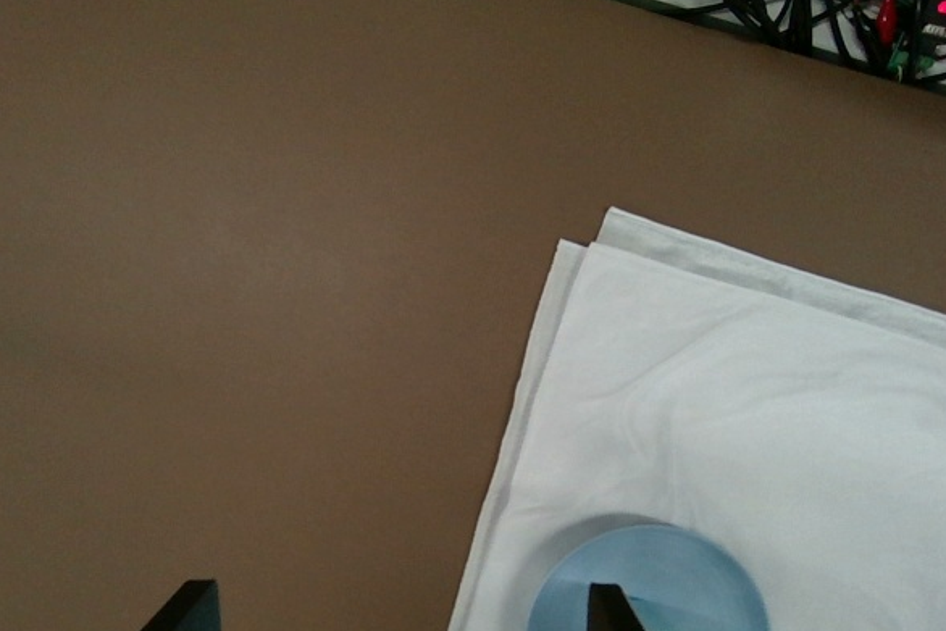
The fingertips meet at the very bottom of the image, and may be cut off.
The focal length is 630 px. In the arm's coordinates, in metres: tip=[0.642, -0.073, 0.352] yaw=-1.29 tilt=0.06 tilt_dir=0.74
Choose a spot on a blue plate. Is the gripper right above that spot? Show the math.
Blue plate: pixel (648, 580)
Where the gripper would land: (442, 442)
Error right in the image ~ 0.169 m
Error up in the image ~ -0.117 m
Image right, in the arm's axes = (cos(yaw), sin(yaw)) = (cos(-1.29), sin(-1.29)) = (0.277, -0.961)
Image up, in the arm's axes = (-sin(yaw), cos(yaw)) = (0.961, 0.277)
Move = error right * image right + error up * image up = 0.169 * (0.277, -0.961) + (-0.117) * (0.961, 0.277) = (-0.066, -0.195) m
Target = tip + move = (0.642, -0.073) + (-0.066, -0.195) = (0.576, -0.268) m
Length of the move = sqrt((-0.066)**2 + (-0.195)**2) = 0.206 m
Lined up (within 0.02 m)? 0.206 >= 0.02, so no
